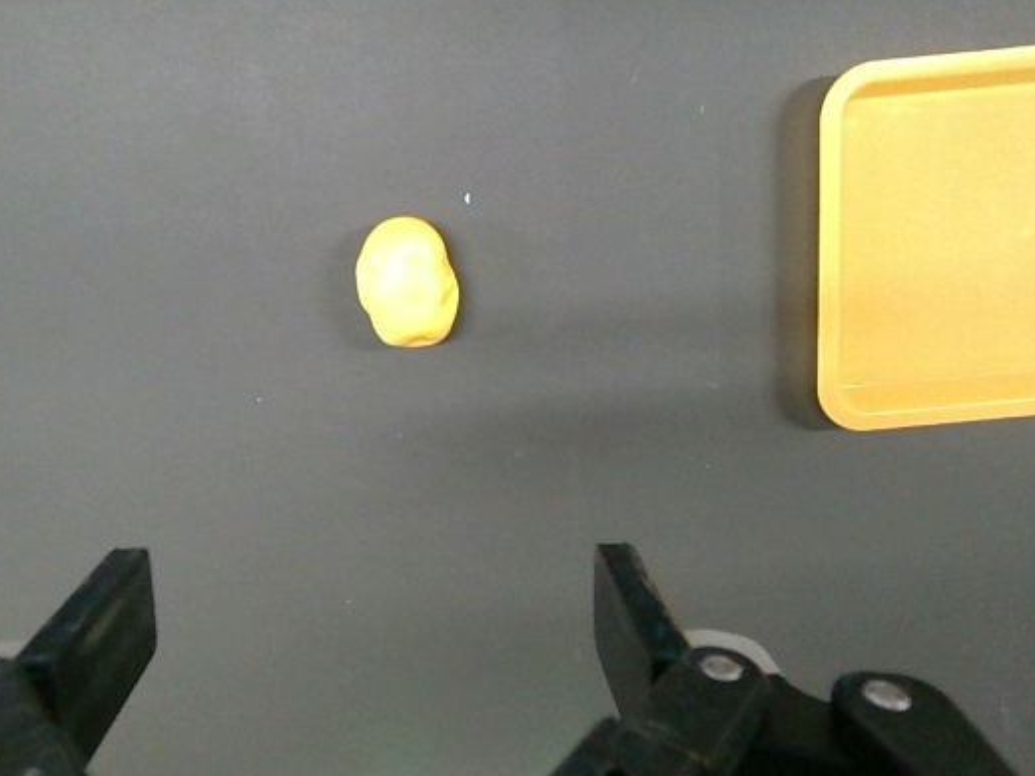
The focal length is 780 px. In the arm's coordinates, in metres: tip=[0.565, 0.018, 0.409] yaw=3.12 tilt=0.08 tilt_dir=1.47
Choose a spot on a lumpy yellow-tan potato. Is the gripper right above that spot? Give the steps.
Lumpy yellow-tan potato: at (407, 286)
Going straight down, the gripper lands at: (413, 305)
Gap right in the image ≈ -0.004 m
Gap up in the image ≈ 0.013 m
Image right, in the arm's axes = (cos(yaw), sin(yaw)) = (cos(3.12), sin(3.12)) = (-1.000, 0.022)
Image up, in the arm's axes = (-sin(yaw), cos(yaw)) = (-0.022, -1.000)
Move = gap right · image right + gap up · image up = -0.004 · (-1.000, 0.022) + 0.013 · (-0.022, -1.000) = (0.004, -0.013) m
Target = tip + move = (0.565, 0.018) + (0.004, -0.013) = (0.569, 0.005) m
Distance to move = √(0.004² + (-0.013)²) = 0.014 m
Lined up (within 0.02 m)? 0.014 < 0.02, so yes
